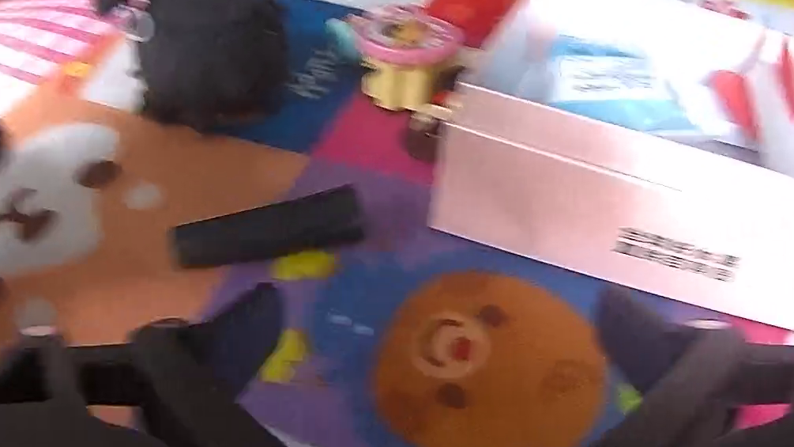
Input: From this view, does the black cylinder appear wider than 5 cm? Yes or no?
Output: No
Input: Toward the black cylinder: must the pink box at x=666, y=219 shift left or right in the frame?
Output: left
